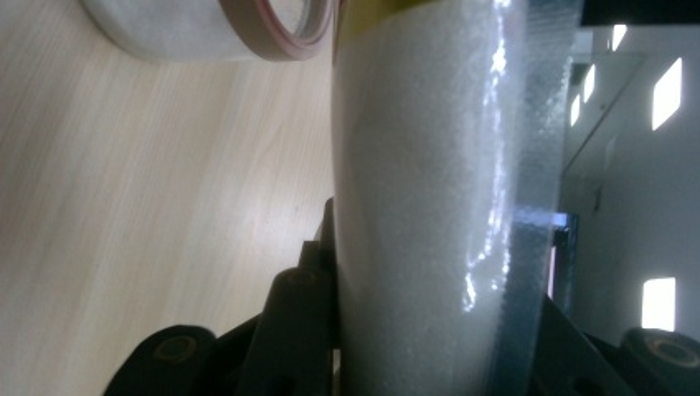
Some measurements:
[request] Report the depth value at the point at 435,261.
Options: 0.058 meters | 0.028 meters | 0.007 meters | 0.014 meters
[reply] 0.058 meters
[request] Given the point at 324,146 and the point at 118,187, return the one farther from the camera.
Options: the point at 324,146 | the point at 118,187
[reply] the point at 324,146
[request] Let me know whether the point at 157,205 is farther from the camera than 0.5 meters.
Options: No | Yes
[reply] No
[request] Do you think the point at 694,223 or the point at 185,134 is closer to the camera?
Options: the point at 185,134 | the point at 694,223
[reply] the point at 185,134
[request] What's the range from the camera to the point at 572,340?
Options: 0.062 meters | 0.295 meters | 0.136 meters | 0.644 meters
[reply] 0.062 meters
